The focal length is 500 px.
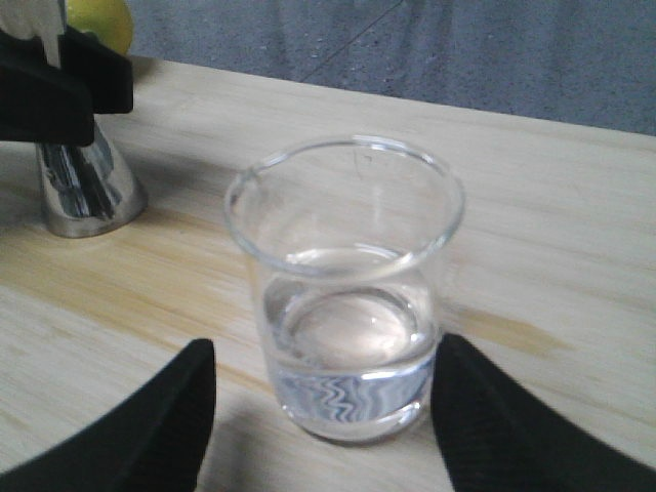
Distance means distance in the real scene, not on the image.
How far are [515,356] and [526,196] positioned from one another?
8.1 centimetres

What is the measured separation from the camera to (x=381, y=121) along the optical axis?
0.832 ft

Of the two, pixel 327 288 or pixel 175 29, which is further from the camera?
pixel 175 29

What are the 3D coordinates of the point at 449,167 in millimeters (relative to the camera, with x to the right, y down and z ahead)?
(50, -29, 216)

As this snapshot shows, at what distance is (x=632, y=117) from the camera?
0.282 metres

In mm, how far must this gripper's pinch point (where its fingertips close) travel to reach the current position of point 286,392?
13

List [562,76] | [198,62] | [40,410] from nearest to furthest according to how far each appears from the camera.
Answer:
[40,410], [562,76], [198,62]

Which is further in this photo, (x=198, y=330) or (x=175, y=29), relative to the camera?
(x=175, y=29)

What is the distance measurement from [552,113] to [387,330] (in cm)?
22.6

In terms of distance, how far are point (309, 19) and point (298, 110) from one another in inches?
8.84

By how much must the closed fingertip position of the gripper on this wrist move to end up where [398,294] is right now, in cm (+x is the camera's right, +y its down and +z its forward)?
(1.6, -1.7, 0.8)

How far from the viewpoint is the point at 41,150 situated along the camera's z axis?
0.176 meters

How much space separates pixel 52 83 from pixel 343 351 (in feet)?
0.393

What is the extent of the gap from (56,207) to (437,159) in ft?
0.505

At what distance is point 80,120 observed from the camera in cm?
16.2

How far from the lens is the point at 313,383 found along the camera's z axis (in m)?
0.113

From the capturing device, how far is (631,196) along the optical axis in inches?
7.62

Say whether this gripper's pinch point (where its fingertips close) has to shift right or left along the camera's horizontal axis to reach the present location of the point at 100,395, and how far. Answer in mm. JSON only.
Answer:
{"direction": "left", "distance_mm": 62}

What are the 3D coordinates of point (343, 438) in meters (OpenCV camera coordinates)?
(0.003, 0.047, 0.118)

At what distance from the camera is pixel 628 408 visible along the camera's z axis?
0.408ft

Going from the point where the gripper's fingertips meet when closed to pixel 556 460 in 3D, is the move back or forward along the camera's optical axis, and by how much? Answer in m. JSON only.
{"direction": "back", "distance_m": 0.050}

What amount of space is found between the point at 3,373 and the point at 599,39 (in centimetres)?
42.1

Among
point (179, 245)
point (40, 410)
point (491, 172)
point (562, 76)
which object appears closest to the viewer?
point (40, 410)

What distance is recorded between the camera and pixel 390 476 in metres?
0.114

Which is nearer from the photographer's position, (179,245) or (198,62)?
(179,245)

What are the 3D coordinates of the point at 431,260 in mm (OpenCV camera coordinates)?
(30, 8, 150)

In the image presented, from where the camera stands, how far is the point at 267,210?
13.3 centimetres
